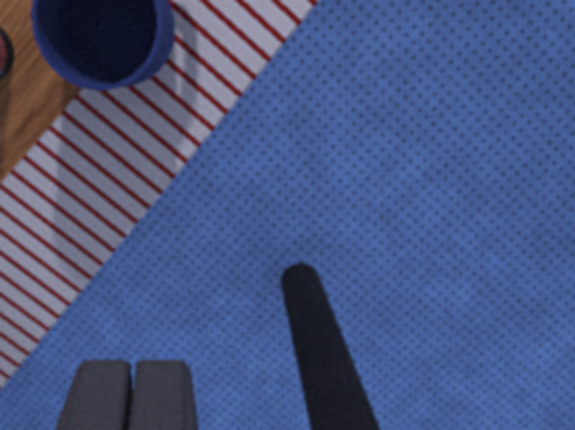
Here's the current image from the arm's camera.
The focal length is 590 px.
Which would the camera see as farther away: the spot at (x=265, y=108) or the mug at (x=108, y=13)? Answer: spot at (x=265, y=108)
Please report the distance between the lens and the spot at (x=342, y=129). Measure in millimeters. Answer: 1274
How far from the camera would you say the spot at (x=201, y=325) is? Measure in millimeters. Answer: 1352
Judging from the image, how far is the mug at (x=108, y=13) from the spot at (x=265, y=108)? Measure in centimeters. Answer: 82.5
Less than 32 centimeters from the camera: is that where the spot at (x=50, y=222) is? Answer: No
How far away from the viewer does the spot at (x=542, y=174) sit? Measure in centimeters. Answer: 133.7
